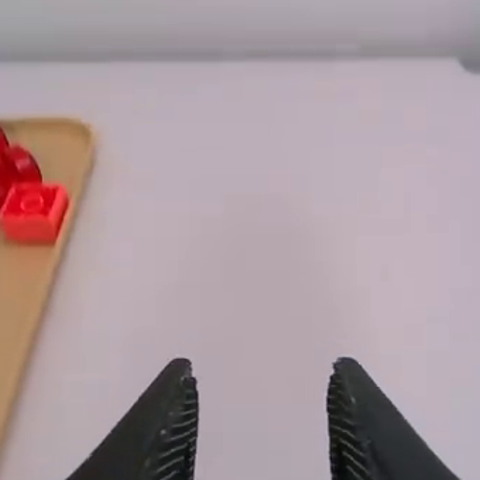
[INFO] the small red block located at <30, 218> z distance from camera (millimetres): 321
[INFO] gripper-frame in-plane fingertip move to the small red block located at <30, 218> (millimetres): left by 133; down by 84
